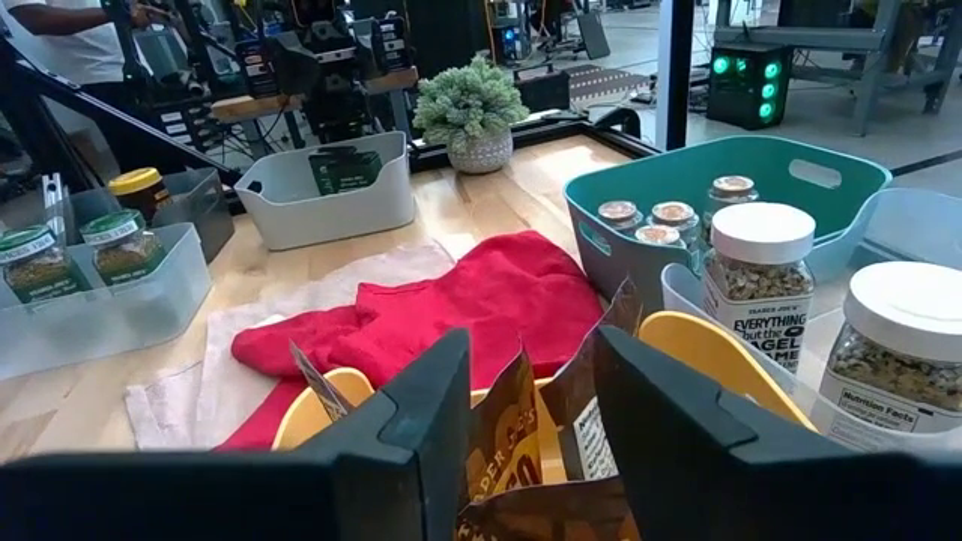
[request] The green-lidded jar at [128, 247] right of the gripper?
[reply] No.
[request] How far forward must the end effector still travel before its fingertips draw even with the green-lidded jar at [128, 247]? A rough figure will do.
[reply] About 30 cm.
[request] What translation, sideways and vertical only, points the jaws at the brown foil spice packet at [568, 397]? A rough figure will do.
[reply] 2 cm to the right; 3 cm down.
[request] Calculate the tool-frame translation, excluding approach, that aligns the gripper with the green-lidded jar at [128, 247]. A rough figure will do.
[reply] 32 cm to the left; 7 cm down.
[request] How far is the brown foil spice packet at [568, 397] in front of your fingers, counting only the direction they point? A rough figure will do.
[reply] About 3 cm.
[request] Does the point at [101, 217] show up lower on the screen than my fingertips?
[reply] No.
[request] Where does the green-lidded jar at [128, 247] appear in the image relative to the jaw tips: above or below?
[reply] Above.
